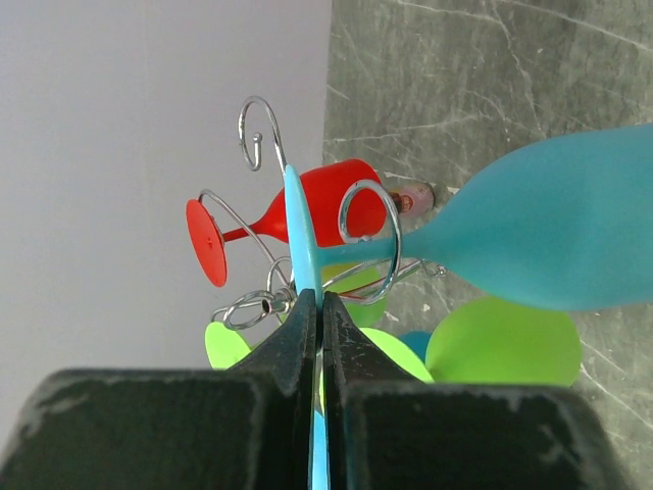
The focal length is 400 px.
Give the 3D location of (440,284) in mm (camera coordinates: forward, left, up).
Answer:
(564, -162, -52)

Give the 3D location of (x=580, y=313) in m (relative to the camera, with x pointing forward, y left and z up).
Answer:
(0.424, -0.273, -0.071)

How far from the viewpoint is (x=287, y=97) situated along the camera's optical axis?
64.9cm

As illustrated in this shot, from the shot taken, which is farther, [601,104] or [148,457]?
[601,104]

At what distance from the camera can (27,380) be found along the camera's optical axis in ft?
1.759

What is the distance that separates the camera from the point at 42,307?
1.714 feet

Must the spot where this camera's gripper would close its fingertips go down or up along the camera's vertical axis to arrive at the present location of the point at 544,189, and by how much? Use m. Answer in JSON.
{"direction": "up", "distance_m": 0.042}

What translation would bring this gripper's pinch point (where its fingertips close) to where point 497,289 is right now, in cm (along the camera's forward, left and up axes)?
(1.9, -7.1, 0.1)

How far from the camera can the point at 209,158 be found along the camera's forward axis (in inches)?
23.69

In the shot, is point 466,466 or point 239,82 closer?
point 466,466

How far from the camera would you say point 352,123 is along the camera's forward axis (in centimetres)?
65.2

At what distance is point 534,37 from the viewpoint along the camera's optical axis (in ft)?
1.364

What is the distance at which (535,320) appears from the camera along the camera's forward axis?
0.826 feet

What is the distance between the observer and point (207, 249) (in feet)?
1.100

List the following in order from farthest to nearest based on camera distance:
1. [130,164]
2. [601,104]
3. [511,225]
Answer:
1. [130,164]
2. [601,104]
3. [511,225]

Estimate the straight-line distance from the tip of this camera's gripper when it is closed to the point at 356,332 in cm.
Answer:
4.8

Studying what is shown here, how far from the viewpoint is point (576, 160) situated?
0.511 feet

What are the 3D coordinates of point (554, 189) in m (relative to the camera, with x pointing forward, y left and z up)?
(0.154, -0.089, 0.023)

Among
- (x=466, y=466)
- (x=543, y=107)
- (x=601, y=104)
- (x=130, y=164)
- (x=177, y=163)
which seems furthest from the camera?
(x=177, y=163)

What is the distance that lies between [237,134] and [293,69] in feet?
0.465

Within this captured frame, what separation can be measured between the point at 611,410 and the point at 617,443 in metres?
0.035

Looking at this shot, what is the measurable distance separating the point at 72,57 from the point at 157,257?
0.277 meters

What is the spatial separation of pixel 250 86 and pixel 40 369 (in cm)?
50.1

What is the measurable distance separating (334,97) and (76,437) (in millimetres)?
699

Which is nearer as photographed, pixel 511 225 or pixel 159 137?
pixel 511 225

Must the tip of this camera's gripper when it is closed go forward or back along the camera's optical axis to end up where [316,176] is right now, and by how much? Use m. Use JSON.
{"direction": "forward", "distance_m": 0.229}

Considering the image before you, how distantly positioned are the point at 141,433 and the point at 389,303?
2.092 ft
